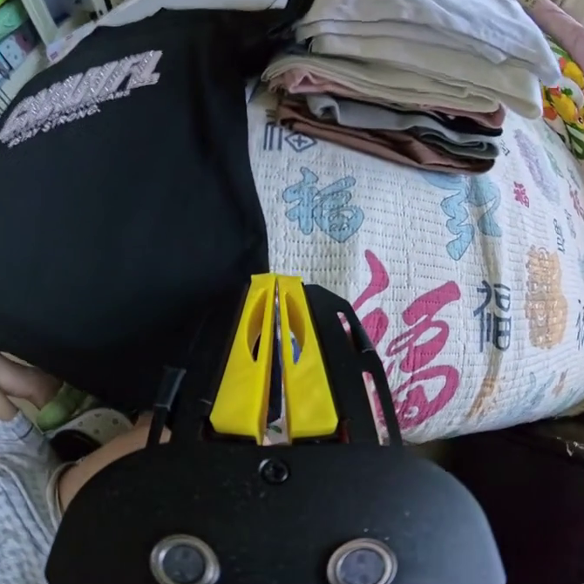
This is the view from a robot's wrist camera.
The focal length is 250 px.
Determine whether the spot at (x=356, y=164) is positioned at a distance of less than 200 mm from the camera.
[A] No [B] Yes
[A]
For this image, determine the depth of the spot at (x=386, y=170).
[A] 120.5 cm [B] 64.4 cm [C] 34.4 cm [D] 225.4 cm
[C]
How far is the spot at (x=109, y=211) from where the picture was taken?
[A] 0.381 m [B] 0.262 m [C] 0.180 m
[B]
